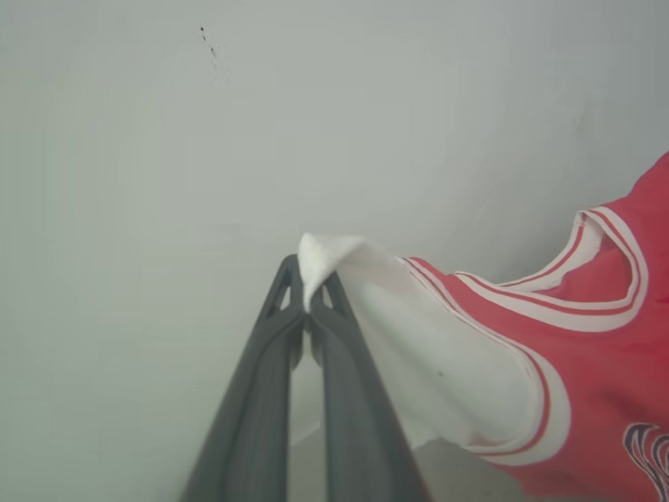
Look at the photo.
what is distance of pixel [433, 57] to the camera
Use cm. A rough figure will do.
47
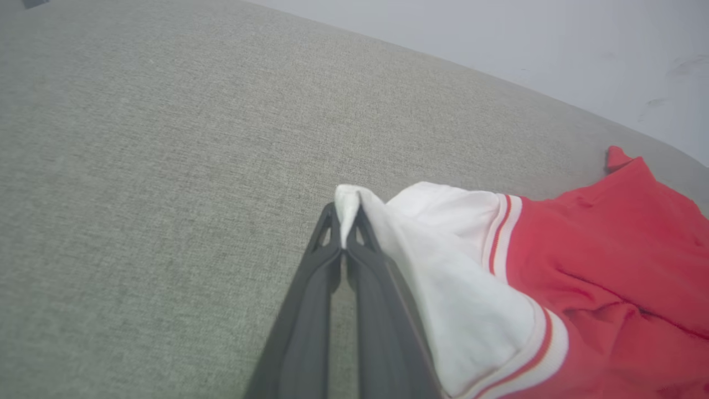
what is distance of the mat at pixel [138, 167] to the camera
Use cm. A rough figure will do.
15
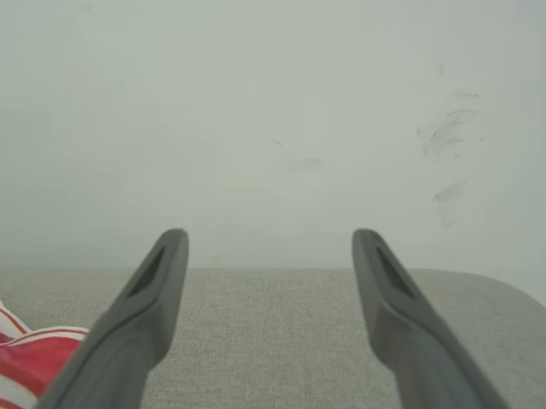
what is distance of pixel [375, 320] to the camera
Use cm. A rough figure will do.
8
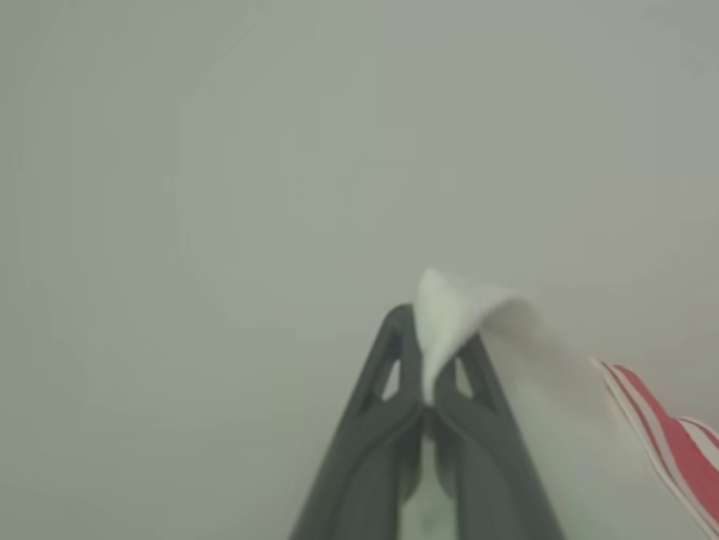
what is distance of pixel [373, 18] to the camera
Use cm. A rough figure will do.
26
